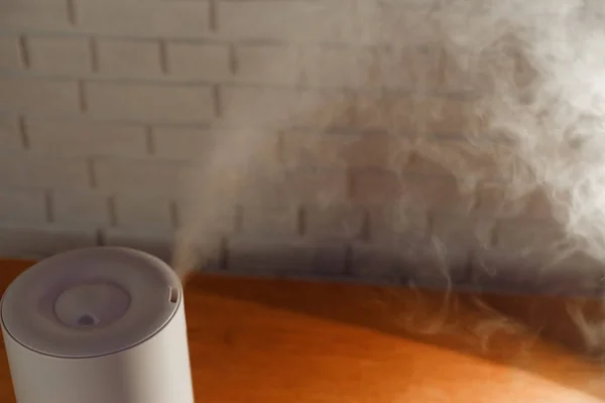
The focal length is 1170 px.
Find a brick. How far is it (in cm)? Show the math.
Pixel: (286, 107)
Endpoints: (223, 104), (352, 111)
Apparent size = √((352 − 223)² + (111 − 104)²) = 129 px
Actual size ≈ 21.0 cm
Distance = focal length × actual size / apparent size = 1170 × 21.0 / 129 = 190.5 cm
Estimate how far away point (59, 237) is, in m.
2.071
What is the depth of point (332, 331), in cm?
191.2
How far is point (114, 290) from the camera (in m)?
1.594
